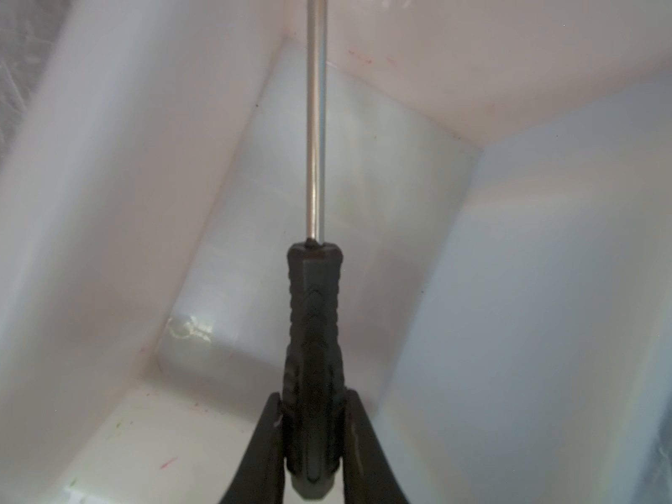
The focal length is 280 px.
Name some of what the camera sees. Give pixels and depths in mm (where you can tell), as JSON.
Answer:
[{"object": "slim steel-shafted screwdriver", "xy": [315, 314], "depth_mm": 77}, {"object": "bin", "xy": [95, 219]}]

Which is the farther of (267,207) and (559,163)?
(267,207)

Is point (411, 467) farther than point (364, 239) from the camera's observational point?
No

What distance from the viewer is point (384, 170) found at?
126 millimetres

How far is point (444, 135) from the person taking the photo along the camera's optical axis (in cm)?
13.1

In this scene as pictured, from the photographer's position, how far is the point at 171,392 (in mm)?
111

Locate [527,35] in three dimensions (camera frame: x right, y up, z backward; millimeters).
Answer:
(49, 53, -76)

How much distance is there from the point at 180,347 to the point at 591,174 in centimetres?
14.7

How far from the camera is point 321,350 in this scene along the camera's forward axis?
78 millimetres

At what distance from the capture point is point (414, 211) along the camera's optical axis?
130mm

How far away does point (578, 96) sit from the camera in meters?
0.088

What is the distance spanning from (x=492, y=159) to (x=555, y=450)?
0.325 ft

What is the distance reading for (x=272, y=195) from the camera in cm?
11.7

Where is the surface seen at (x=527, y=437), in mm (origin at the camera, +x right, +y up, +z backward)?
(45, -41, -71)

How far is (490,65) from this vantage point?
0.291ft

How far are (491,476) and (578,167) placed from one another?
82mm

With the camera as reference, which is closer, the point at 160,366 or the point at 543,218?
the point at 543,218

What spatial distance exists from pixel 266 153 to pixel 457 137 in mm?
86
